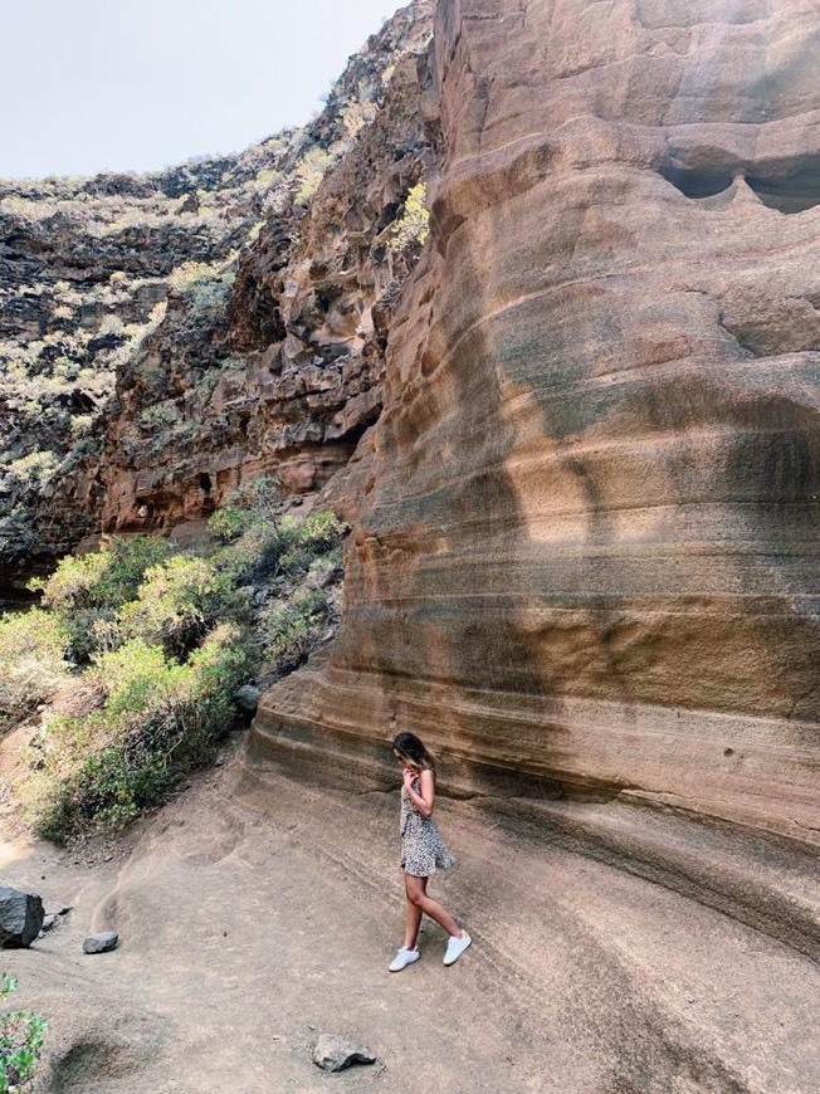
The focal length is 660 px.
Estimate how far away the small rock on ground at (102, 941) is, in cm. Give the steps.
Endpoints: (81, 946), (118, 940)
Physical span ≈ 30.8 cm
Apparent span = √((118 − 81)² + (946 − 940)²) = 37 px
Distance from the camera = focal length × physical span / apparent span = 660 × 30.8 / 37 = 549.4 cm
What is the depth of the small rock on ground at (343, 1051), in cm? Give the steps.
Endpoints: (316, 1039), (375, 1064)
Physical span ≈ 33.2 cm
Apparent span = √((375 − 316)² + (1064 − 1039)²) = 64 px
Distance from the camera = focal length × physical span / apparent span = 660 × 33.2 / 64 = 342.4 cm
